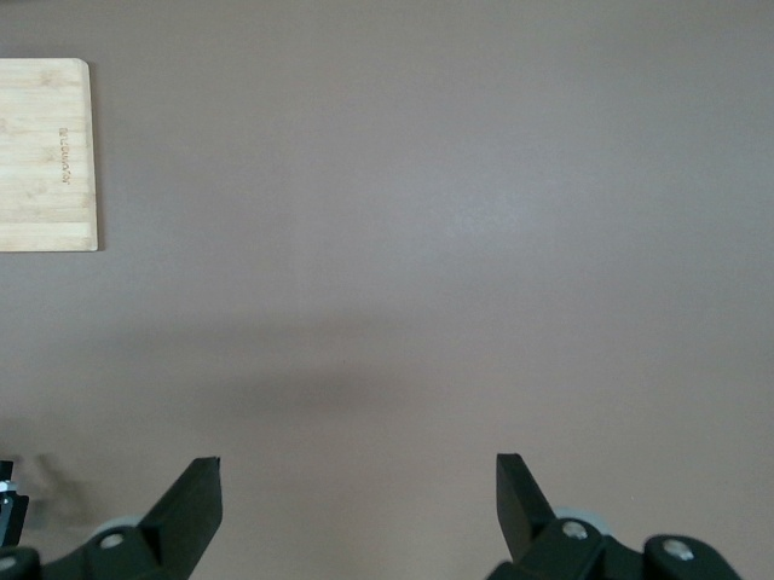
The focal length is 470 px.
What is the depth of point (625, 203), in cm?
59.2
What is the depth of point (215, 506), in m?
0.148
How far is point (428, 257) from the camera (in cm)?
60.2
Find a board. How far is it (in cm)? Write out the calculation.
Position in the image: (46, 141)
Edges: (48, 59), (48, 250)
Size in the image = 250 - 59 = 191 px
True size ~ 23.9 cm
Depth = focal length * true size / size in the image = 470 * 23.9 / 191 = 58.8 cm
